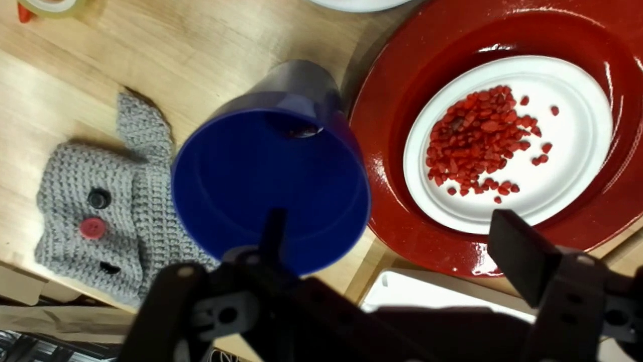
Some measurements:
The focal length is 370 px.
### Estimate how far from the lens the grey knitted cloth located at (95, 200) is.
31.5 cm.

### Give me the depth of pixel (36, 259).
34.6 cm.

### Tell me how far it is between the dark blue cup located at (221, 166) and the grey knitted cloth located at (95, 200).
18.0 cm.

